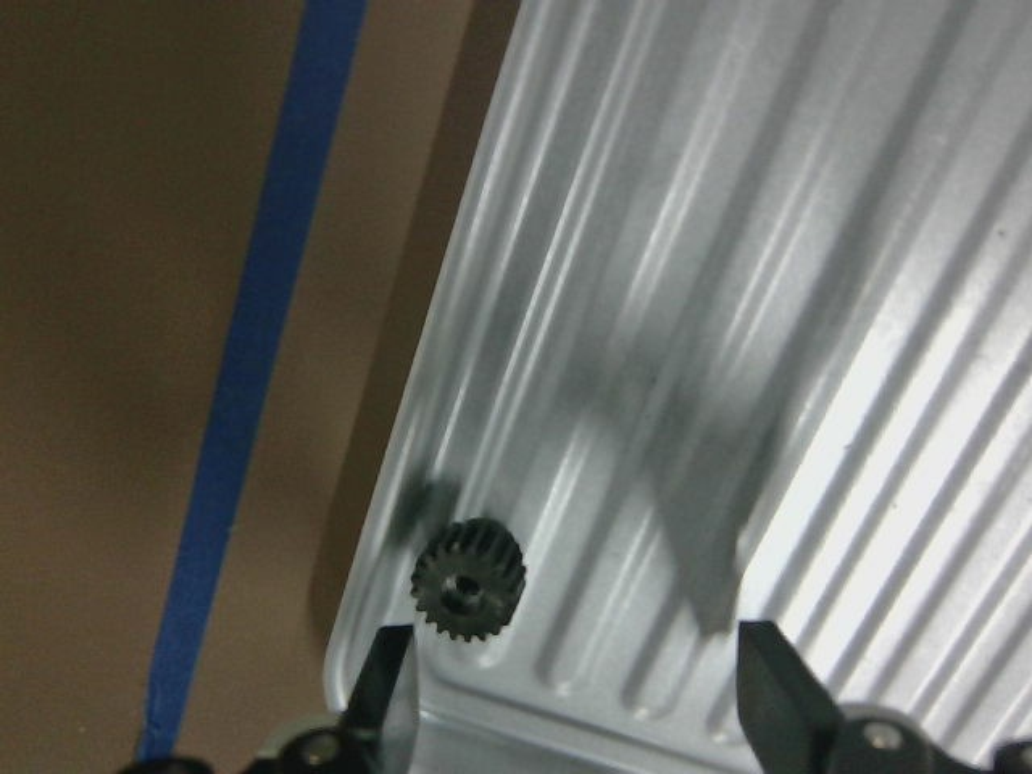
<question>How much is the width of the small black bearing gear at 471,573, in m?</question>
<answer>To grasp the small black bearing gear at 471,573, the gripper must open about 0.02 metres.</answer>
